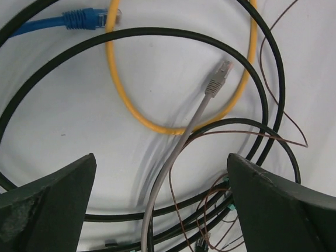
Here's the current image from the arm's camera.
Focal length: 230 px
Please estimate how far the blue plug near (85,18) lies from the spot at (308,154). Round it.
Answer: 14 inches
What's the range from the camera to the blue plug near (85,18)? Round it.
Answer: 7 inches
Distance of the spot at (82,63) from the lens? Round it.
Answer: 7 inches
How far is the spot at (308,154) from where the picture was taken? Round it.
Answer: 14 inches
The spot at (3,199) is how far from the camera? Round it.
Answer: 3 inches
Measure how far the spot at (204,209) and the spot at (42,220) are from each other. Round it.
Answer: 8 inches
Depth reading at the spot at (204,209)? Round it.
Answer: 10 inches
